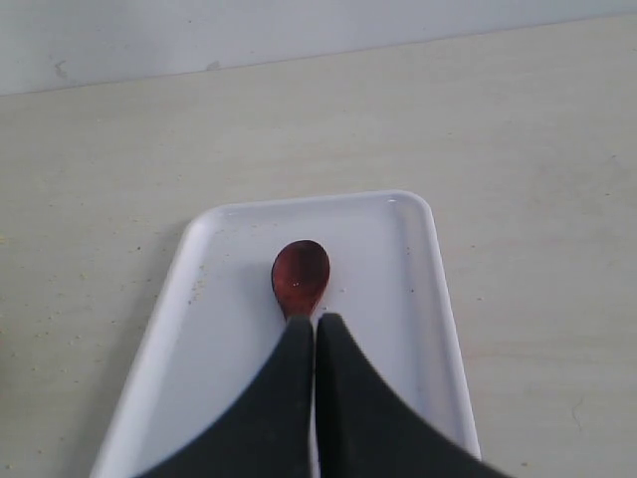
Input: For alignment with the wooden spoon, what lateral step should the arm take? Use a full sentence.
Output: Centering the tool tip on the wooden spoon calls for a sideways translation of 0.7 centimetres left.
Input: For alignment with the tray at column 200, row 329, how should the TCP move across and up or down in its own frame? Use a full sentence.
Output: To line the gripper up with the tray at column 200, row 329 in its own frame, it should move 7.6 centimetres left and 11.5 centimetres down.
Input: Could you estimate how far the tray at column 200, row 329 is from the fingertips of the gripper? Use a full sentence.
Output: The gap between the jaw tips and the tray is about 23.0 centimetres.
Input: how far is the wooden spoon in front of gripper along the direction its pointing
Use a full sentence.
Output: The along-axis distance from the fingertips to the wooden spoon works out to 19.8 centimetres.
